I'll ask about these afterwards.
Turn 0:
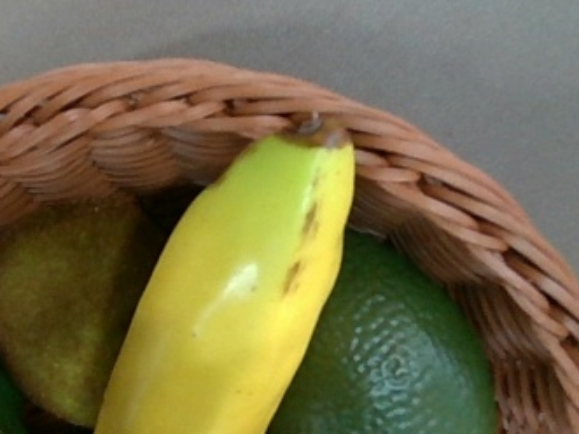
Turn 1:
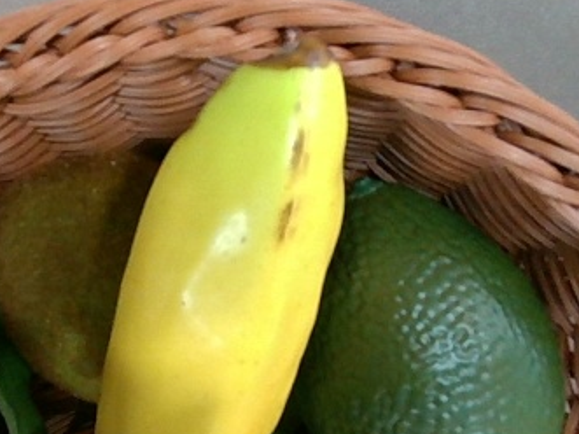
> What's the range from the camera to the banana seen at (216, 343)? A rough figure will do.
12 centimeters.
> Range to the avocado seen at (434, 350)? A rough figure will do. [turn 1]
15 centimeters.
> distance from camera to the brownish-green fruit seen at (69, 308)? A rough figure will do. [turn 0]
17 centimeters.
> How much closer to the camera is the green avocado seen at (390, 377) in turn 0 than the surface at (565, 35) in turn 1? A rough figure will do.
4 centimeters.
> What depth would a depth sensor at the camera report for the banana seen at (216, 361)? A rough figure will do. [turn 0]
14 centimeters.
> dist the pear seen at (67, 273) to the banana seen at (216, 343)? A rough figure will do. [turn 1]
5 centimeters.
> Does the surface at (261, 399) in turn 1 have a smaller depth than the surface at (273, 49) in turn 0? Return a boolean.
True
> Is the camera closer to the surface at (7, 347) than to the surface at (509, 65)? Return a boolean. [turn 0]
True
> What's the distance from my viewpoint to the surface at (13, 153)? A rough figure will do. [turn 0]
15 centimeters.
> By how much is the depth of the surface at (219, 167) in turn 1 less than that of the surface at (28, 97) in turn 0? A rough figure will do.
3 centimeters.
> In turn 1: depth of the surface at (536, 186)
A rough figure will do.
14 centimeters.
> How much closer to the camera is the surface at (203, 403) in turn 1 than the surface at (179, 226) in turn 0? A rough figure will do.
3 centimeters.
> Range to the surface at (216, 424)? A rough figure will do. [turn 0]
15 centimeters.
